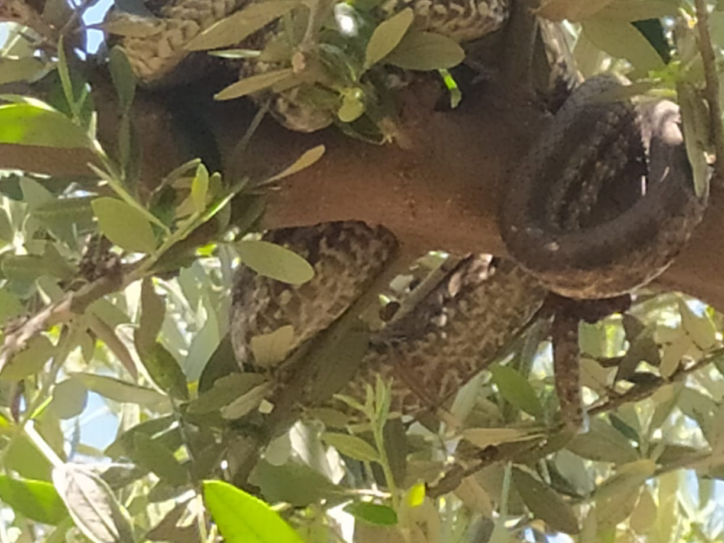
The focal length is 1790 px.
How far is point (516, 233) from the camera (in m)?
0.764
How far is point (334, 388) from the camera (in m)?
0.779
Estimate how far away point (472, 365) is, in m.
0.882
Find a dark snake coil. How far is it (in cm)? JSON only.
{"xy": [547, 210], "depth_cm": 76.8}
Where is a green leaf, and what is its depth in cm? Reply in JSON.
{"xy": [26, 126], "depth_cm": 63.6}
